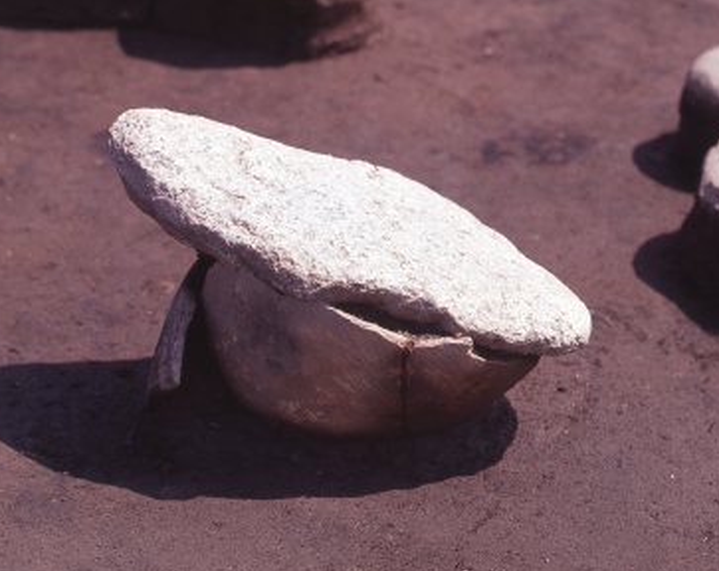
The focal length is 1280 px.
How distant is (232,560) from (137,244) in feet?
5.50

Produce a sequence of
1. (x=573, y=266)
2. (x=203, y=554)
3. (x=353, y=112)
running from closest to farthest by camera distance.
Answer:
1. (x=203, y=554)
2. (x=573, y=266)
3. (x=353, y=112)

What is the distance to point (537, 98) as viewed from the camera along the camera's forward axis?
19.5 feet

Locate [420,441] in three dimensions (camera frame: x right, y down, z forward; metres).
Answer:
(0.19, 0.48, 3.96)

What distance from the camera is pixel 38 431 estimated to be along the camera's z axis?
4.01 metres

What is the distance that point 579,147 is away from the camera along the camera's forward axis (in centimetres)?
561

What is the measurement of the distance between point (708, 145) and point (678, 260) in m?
0.66

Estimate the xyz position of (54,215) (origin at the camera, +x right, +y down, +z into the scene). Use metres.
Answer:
(-1.21, -0.28, 5.03)

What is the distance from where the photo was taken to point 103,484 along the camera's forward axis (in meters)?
3.80

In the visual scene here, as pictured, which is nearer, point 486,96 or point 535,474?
point 535,474

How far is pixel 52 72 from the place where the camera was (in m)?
5.96

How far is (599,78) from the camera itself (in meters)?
6.11

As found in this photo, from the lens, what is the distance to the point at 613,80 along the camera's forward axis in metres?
6.10

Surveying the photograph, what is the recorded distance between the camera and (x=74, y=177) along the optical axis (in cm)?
525

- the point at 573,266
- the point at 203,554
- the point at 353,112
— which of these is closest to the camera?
the point at 203,554

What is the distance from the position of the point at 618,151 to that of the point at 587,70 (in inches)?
28.7

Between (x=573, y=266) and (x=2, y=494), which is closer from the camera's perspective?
(x=2, y=494)

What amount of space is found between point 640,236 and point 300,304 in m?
2.00

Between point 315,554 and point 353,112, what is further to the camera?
point 353,112

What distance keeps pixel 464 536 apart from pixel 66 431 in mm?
1288

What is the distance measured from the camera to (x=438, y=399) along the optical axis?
145 inches

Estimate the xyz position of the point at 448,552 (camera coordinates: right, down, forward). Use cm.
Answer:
(25, 75, 365)

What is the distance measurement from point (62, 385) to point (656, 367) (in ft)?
6.58
